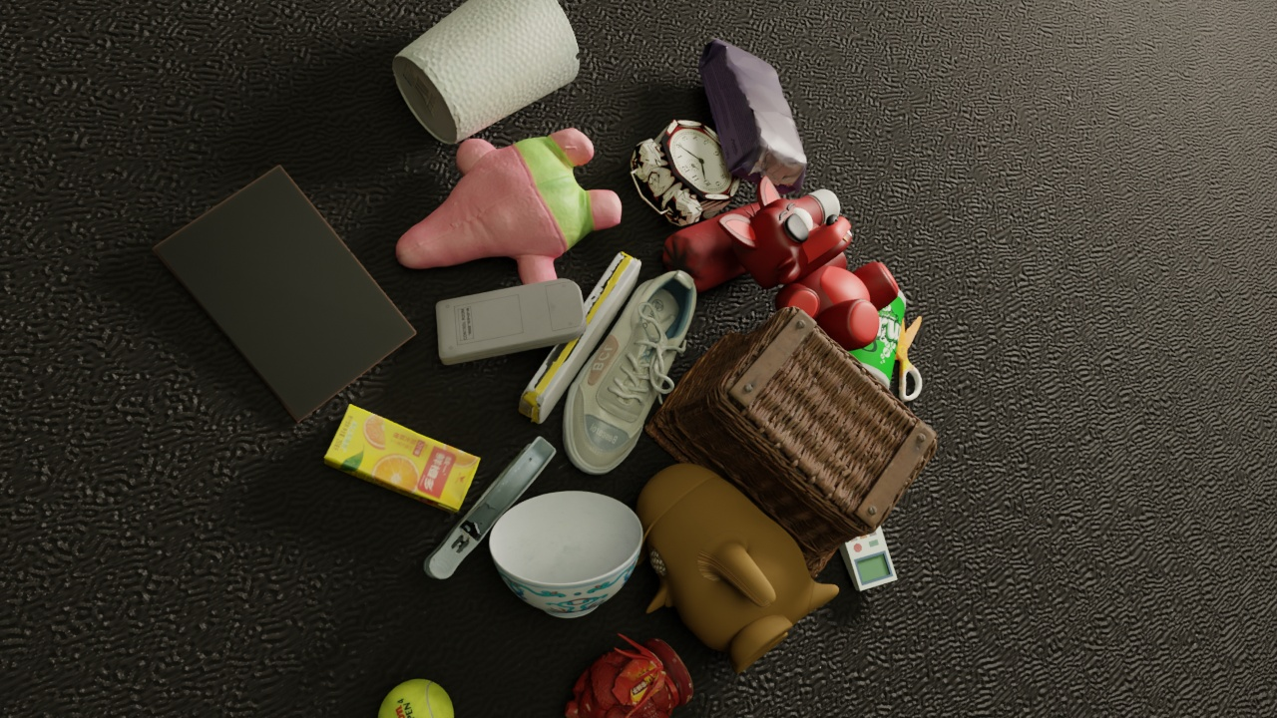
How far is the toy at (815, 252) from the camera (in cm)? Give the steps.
Edge pixels: (758, 186), (879, 328)
Real size across the line of sight ~ 20.0 cm
Apparent size = sqrt((879 - 758)**2 + (328 - 186)**2) = 187 px
Focal length ~ 920 px
Depth = focal length * real size / apparent size = 920 * 20.0 / 187 = 98.4 cm
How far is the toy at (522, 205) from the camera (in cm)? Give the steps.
Edge pixels: (396, 243), (621, 219)
Real size across the line of sight ~ 23.9 cm
Apparent size = sqrt((621 - 396)**2 + (243 - 219)**2) = 226 px
Depth = focal length * real size / apparent size = 920 * 23.9 / 226 = 97.3 cm
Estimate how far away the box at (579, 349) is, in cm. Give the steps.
Edge pixels: (635, 258), (526, 417)
Real size across the line of sight ~ 20.3 cm
Apparent size = sqrt((635 - 526)**2 + (417 - 258)**2) = 193 px
Depth = focal length * real size / apparent size = 920 * 20.3 / 193 = 96.8 cm
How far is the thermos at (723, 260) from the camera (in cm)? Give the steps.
Edge pixels: (687, 272), (827, 189)
Real size across the line of sight ~ 19.1 cm
Apparent size = sqrt((827 - 687)**2 + (272 - 189)**2) = 163 px
Depth = focal length * real size / apparent size = 920 * 19.1 / 163 = 107.8 cm
